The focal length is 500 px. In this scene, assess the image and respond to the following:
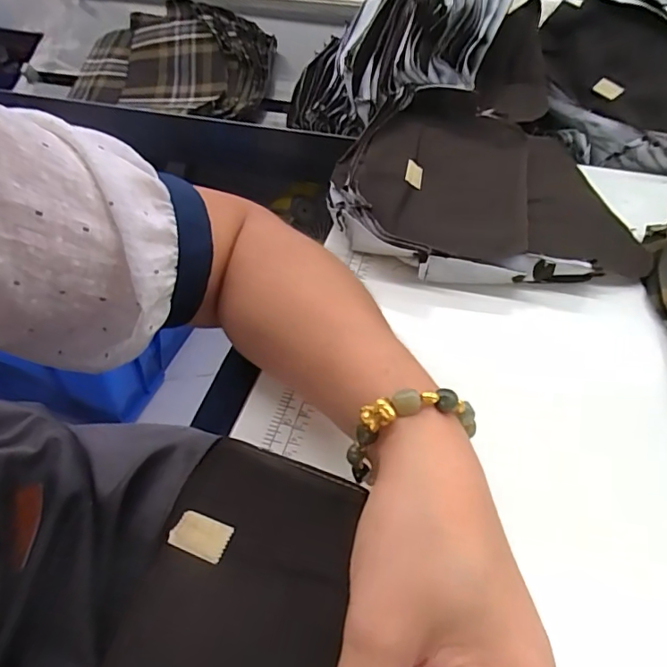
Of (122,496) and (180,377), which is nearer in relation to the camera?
(122,496)

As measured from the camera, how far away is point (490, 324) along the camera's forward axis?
1.243 ft

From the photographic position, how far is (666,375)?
33.9 centimetres

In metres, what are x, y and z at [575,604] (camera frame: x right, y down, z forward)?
(0.148, 0.166, 0.306)

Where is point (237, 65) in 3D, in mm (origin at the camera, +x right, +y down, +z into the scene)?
(-147, -409, 748)

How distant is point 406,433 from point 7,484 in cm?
37.8

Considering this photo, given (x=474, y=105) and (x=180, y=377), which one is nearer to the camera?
(x=474, y=105)

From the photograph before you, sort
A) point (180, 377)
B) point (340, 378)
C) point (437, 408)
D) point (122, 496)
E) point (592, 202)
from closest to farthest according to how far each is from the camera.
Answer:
1. point (437, 408)
2. point (340, 378)
3. point (122, 496)
4. point (592, 202)
5. point (180, 377)

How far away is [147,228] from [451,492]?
7.89 inches

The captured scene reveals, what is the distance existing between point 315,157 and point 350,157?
0.416ft

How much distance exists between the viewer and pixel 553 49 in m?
0.623

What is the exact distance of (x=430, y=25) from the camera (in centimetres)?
61.9

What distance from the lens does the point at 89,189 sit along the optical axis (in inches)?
10.00

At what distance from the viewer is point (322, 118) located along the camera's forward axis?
625 millimetres

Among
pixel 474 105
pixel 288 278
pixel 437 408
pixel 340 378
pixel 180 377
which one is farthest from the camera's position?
pixel 180 377

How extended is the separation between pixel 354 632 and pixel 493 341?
25.4cm

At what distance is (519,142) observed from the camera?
527 mm

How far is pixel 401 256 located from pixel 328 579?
0.828 feet

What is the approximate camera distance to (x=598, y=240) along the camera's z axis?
0.432 metres

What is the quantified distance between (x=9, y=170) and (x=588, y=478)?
1.220ft

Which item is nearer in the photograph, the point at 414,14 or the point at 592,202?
the point at 592,202

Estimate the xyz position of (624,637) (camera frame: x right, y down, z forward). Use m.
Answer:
(0.169, 0.176, 0.291)

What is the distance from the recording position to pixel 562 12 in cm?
60.6
